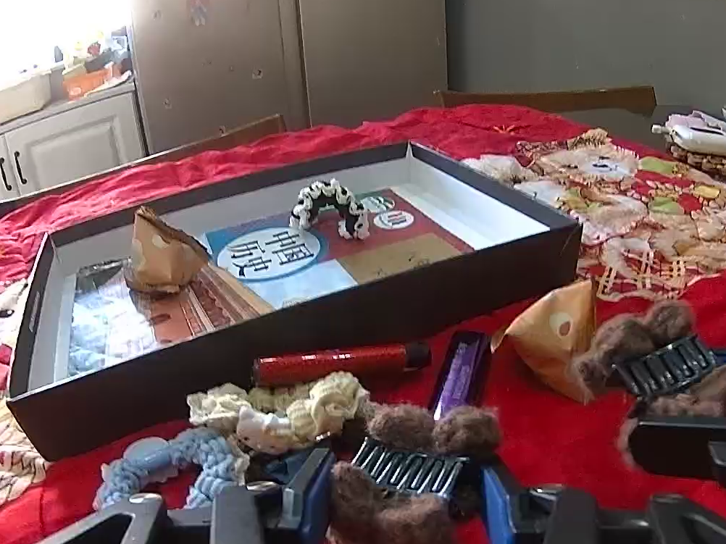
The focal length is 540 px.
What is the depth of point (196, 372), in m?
0.229
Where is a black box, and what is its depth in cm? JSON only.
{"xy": [295, 343], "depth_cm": 24.8}
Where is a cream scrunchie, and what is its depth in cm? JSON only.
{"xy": [288, 406], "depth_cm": 20.5}
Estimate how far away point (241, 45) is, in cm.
122.4
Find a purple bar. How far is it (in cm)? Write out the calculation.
Pixel: (460, 372)
Edge pixels: (441, 368), (483, 383)
Span in the image = sqrt((483 - 441)^2 + (383 - 368)^2) = 45 px
True span ≈ 2.1 cm
Distance = focal length * true span / span in the image = 540 * 2.1 / 45 = 25.2 cm
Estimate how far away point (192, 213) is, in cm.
39.3
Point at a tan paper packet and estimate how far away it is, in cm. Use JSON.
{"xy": [556, 336], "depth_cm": 23.5}
